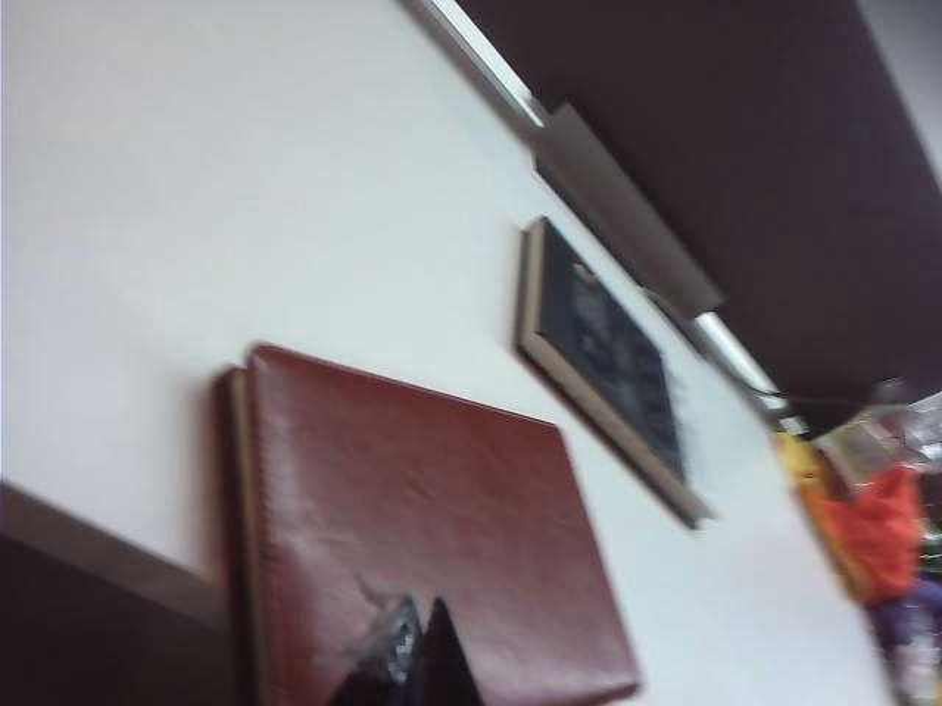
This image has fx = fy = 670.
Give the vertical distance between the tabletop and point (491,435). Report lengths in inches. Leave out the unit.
0.9
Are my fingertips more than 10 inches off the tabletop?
no
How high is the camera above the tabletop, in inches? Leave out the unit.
7.5
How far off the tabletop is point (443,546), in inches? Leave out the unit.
0.9
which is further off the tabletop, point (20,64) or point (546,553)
point (546,553)
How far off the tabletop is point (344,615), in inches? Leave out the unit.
0.9
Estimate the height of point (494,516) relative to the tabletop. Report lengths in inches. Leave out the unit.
0.9
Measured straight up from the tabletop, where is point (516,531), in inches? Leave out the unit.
0.9
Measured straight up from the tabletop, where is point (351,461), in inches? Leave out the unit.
0.9
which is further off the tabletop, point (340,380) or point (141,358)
point (340,380)
